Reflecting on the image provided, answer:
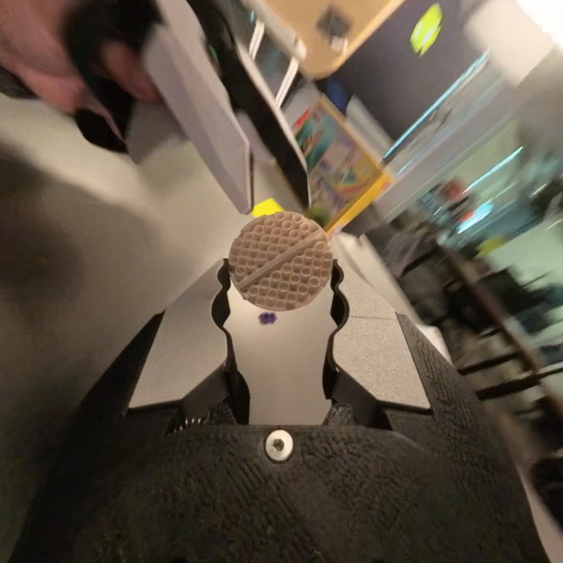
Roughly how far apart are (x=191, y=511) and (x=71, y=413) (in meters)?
0.110

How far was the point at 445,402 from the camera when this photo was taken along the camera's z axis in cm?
6.2

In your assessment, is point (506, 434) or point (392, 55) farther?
point (506, 434)

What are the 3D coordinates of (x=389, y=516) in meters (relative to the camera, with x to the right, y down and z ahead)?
(0.019, 0.041, 0.041)

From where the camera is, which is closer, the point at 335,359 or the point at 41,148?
the point at 335,359

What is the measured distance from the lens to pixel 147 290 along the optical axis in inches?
6.65

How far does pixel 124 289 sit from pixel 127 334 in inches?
1.27

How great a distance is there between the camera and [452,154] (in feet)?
13.933

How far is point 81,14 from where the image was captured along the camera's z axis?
3.59 inches

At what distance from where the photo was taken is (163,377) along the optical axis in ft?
0.224

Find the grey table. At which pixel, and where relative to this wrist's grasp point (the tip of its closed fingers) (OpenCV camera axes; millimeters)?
[91,243], offset (-130, -12, 9)

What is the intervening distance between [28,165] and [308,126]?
0.398 meters

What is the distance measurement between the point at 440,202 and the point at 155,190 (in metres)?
6.087

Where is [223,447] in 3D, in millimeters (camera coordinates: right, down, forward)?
(-12, 35, 50)

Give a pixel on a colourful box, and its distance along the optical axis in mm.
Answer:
[338,170], 396 mm

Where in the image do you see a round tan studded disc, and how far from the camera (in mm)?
(280, 262), 144 mm

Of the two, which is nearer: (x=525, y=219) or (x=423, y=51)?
(x=423, y=51)

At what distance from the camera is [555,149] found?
11.477ft

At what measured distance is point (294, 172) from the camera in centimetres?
16.0

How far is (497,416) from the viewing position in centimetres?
265.8
